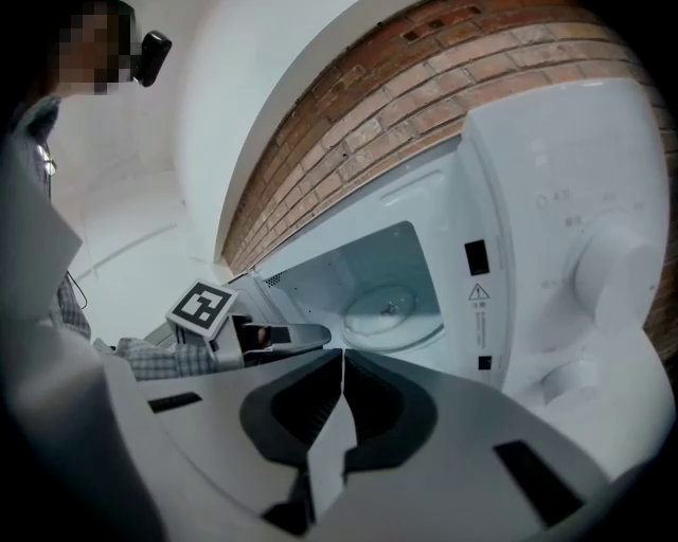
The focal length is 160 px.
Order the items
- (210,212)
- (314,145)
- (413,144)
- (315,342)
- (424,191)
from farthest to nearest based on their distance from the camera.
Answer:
1. (210,212)
2. (314,145)
3. (413,144)
4. (315,342)
5. (424,191)

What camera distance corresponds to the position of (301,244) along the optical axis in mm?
163

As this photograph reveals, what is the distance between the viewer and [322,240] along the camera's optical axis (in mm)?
145

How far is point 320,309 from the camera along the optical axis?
0.40 metres

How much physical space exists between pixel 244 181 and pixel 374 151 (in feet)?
2.19

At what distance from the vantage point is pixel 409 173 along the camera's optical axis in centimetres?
8.1

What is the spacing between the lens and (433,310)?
0.854 feet

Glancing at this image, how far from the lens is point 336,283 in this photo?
449mm

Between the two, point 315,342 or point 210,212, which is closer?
point 315,342

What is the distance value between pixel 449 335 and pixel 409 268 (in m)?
0.25

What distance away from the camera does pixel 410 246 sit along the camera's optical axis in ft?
1.08

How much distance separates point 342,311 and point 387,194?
360mm

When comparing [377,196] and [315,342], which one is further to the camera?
[315,342]

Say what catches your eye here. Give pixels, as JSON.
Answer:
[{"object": "round knob", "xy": [620, 264]}]

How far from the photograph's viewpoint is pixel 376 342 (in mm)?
278

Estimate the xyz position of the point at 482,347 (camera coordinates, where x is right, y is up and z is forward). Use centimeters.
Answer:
(11.5, -6.3, 9.7)

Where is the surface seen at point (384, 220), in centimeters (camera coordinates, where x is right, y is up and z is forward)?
(2.9, 3.3, 10.3)

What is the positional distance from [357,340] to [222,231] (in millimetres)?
1329
